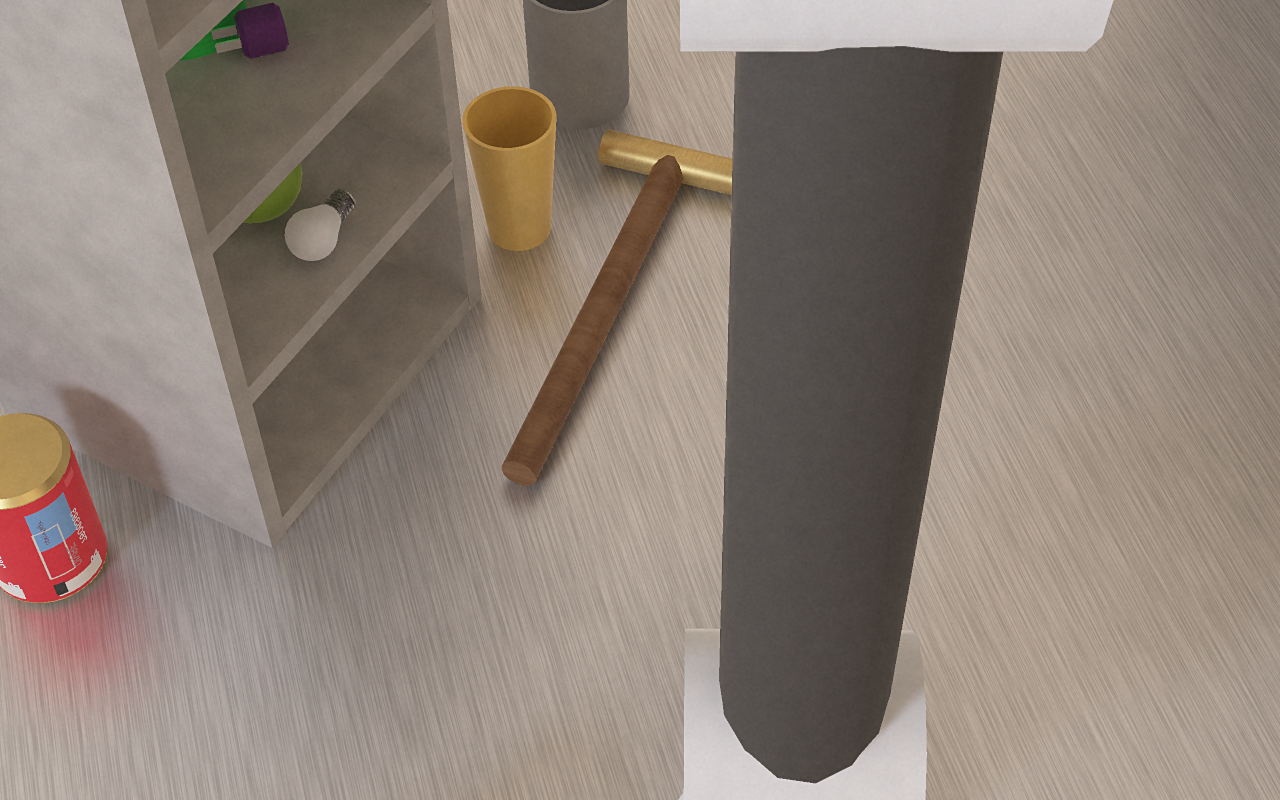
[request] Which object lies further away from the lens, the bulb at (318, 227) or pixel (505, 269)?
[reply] pixel (505, 269)
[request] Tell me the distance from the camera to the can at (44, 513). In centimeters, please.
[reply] 123 centimeters
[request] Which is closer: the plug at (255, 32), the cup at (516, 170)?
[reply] the plug
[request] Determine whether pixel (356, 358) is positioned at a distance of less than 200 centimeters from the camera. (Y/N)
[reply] Y
